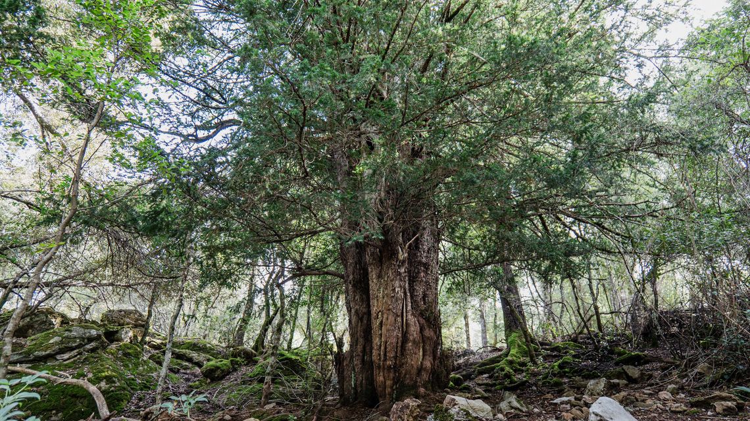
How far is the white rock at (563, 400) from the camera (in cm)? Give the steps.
Opposite edges: (549, 402), (574, 397)
Real size: about 33.9 cm
Size in the image = sqrt((574 - 549)^2 + (402 - 397)^2) = 25 px
Focal length: about 380 px
Depth = focal length * real size / size in the image = 380 * 33.9 / 25 = 515.3 cm
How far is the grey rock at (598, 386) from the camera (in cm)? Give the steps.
Opposite edges: (586, 386), (607, 386)
Real size: about 28.7 cm
Size in the image = 607 - 586 = 21 px
Depth = focal length * real size / size in the image = 380 * 28.7 / 21 = 519.3 cm
